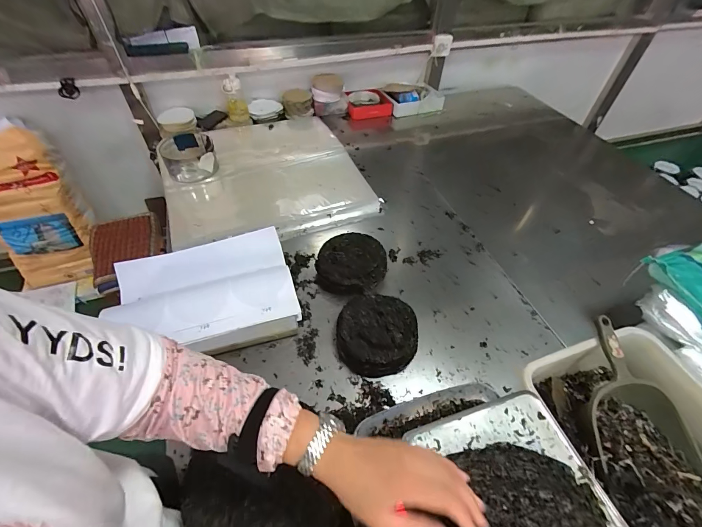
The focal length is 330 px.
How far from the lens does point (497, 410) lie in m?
0.519

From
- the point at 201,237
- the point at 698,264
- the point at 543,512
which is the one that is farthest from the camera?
the point at 201,237

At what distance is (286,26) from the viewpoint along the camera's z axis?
1.446 metres

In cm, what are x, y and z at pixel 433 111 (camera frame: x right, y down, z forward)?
(45.2, -82.6, 182.3)

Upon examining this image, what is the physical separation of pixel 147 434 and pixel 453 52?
7.376 ft

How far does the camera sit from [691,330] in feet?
2.390

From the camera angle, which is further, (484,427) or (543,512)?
(484,427)

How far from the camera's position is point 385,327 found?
2.798ft

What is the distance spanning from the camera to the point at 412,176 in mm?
1583

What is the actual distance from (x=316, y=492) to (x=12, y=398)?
0.355 m

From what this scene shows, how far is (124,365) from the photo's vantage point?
0.297m

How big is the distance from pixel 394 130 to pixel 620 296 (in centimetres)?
131.3

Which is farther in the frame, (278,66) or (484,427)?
(278,66)

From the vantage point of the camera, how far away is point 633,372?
65.1 centimetres

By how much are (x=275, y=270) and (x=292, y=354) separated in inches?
10.21

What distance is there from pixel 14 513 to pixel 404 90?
1949 millimetres

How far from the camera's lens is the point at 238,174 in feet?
4.160

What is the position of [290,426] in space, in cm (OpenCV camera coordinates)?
(-6.3, 17.1, 35.1)

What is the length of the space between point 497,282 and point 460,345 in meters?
0.273

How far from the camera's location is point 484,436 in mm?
492

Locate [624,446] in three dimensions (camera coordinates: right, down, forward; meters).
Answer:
(0.495, 0.331, 0.606)

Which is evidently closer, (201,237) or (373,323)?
(373,323)

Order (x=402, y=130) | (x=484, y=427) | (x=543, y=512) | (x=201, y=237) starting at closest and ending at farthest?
(x=543, y=512) < (x=484, y=427) < (x=201, y=237) < (x=402, y=130)
